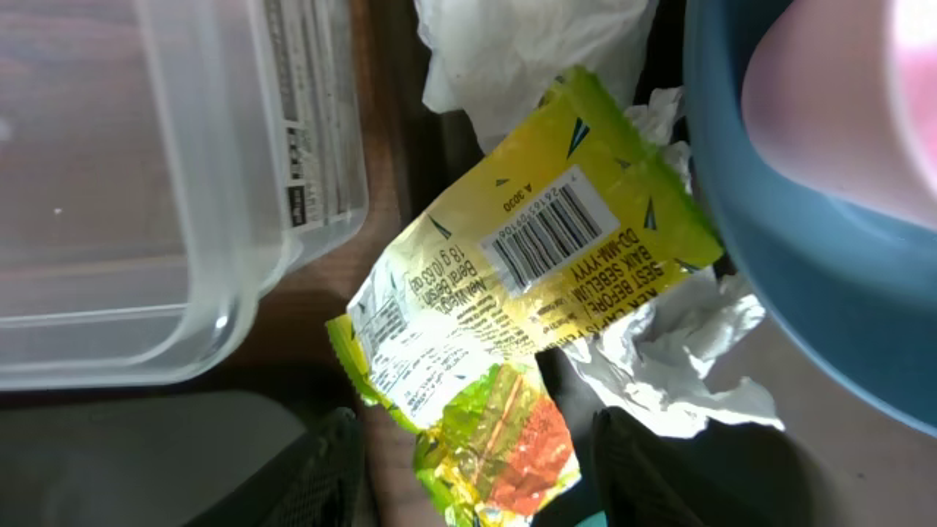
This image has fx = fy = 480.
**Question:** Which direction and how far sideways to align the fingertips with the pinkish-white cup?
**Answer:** right 2.6 inches

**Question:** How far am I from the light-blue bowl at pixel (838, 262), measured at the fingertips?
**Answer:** 5.2 inches

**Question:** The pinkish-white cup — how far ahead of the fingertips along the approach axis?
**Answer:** 0.7 inches

